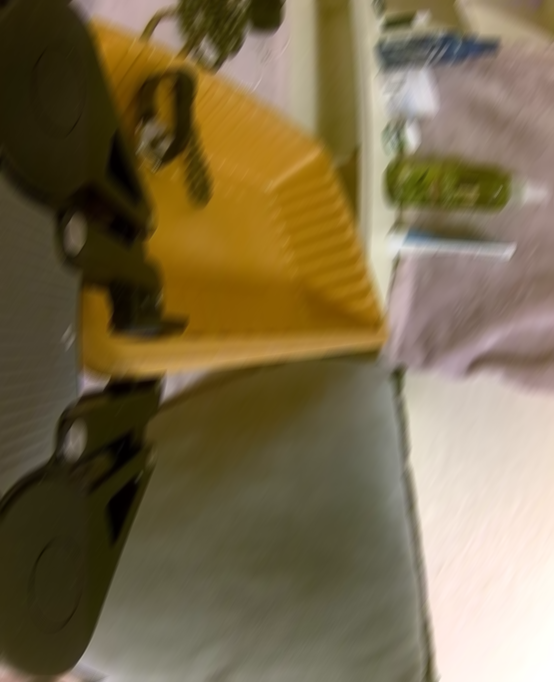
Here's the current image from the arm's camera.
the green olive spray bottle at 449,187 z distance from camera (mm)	294
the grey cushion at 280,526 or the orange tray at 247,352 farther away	grey cushion
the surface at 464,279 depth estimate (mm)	336
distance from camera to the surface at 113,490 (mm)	62
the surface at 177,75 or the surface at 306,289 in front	surface at 177,75
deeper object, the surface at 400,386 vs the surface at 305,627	surface at 400,386
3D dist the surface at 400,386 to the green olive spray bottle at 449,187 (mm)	219
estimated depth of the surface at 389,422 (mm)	303
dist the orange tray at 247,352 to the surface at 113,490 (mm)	76
